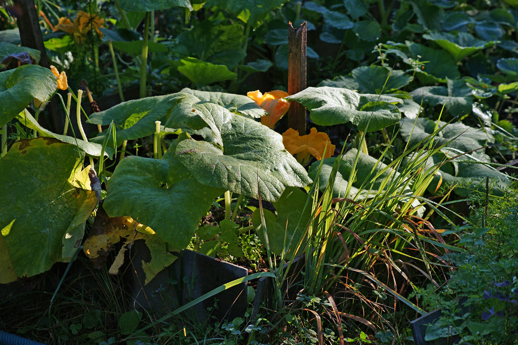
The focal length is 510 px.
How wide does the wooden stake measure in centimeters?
4.5 cm
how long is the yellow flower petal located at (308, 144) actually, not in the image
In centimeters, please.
13.5 cm
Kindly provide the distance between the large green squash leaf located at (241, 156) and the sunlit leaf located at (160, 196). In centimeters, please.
19.2 cm
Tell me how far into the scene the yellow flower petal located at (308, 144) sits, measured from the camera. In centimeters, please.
130.5 cm
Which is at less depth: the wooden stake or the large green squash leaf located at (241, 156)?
the large green squash leaf
